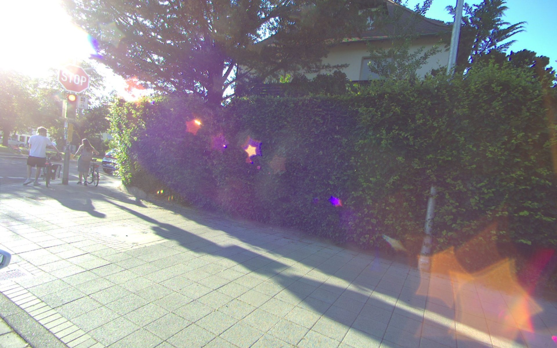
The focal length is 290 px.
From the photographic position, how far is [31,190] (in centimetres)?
836

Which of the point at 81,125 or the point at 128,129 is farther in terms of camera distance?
the point at 81,125

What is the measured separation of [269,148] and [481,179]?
12.6ft

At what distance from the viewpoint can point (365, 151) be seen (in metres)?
5.19

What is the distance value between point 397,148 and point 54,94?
3675cm

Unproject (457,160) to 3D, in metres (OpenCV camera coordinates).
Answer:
(2.83, -0.32, 4.55)

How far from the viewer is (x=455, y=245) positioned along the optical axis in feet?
15.0

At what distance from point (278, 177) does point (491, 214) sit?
3.75m

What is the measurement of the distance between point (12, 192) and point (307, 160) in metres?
8.16

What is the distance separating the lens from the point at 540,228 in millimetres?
4045

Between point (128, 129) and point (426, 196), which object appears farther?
point (128, 129)

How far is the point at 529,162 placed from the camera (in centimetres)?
413

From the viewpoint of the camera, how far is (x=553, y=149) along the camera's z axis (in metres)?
4.04

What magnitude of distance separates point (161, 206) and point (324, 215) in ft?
15.2

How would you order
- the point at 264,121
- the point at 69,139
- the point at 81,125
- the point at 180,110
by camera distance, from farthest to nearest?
the point at 69,139 > the point at 81,125 > the point at 180,110 > the point at 264,121

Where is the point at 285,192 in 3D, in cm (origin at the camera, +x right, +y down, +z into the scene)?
(12, 23, 619)

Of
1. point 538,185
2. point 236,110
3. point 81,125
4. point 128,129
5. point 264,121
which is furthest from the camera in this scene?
point 81,125

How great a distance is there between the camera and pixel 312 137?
5.71m

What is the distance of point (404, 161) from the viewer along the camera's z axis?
4861 mm

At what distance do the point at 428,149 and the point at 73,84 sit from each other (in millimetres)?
11237

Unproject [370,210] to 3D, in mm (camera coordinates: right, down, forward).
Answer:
(1668, 517, 5274)

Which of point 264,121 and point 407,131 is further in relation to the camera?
point 264,121

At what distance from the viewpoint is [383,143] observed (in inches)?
190
